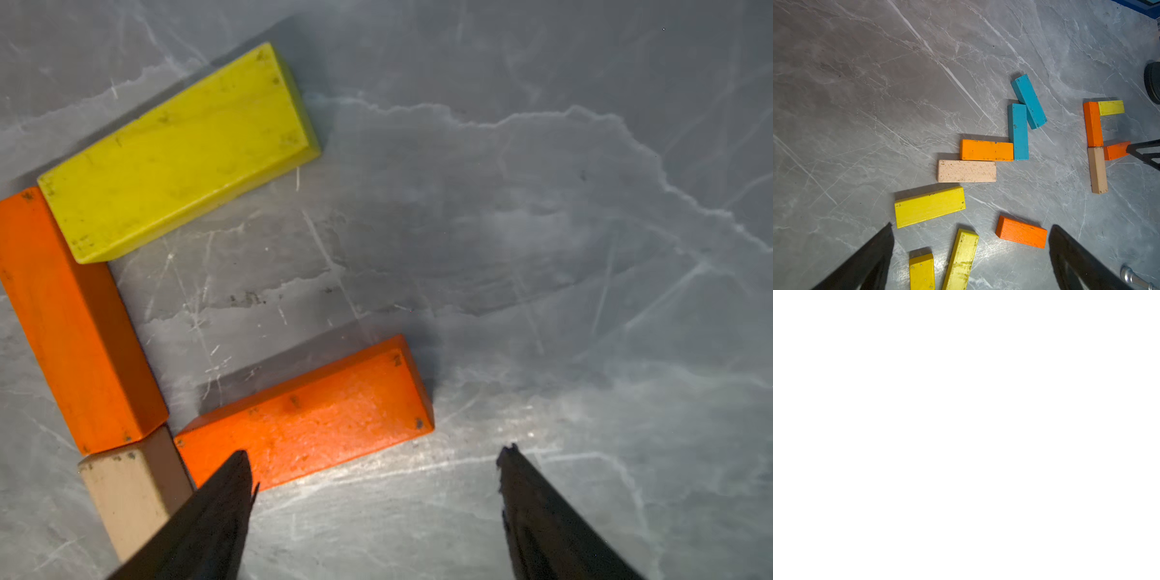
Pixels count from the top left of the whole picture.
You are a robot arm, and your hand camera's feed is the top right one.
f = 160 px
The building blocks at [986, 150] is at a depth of 24.5 centimeters.
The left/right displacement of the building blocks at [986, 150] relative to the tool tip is 2.1 centimeters to the right.
